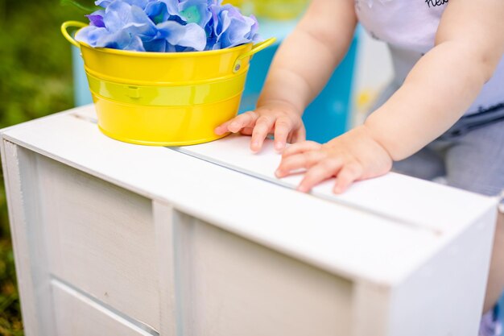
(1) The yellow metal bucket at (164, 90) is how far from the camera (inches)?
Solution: 34.5
